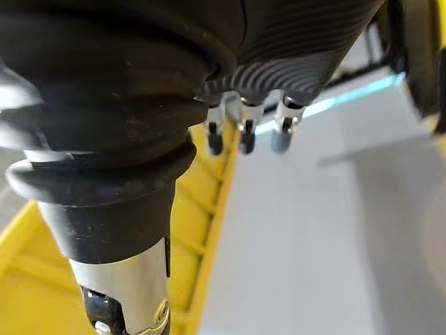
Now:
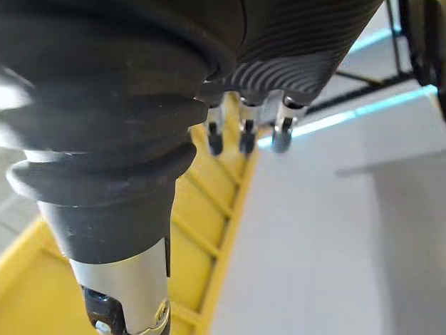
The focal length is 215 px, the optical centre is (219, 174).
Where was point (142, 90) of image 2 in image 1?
on the gripper
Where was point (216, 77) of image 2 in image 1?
on the gripper
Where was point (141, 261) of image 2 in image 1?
on the gripper
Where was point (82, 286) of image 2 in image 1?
on the gripper
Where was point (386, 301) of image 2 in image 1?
[368, 286]
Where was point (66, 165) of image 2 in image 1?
on the gripper
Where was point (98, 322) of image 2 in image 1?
on the gripper
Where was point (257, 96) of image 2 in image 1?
on the gripper
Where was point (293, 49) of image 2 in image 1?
on the gripper
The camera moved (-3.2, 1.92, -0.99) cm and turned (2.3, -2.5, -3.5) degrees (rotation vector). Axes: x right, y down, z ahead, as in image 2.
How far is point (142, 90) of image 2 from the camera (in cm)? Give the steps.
In image 1: it moves with the camera, so can't triangulate
Depth by eye ≈ 5.2 cm
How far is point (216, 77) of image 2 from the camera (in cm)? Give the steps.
In image 1: it moves with the camera, so can't triangulate
Depth by eye ≈ 7.5 cm
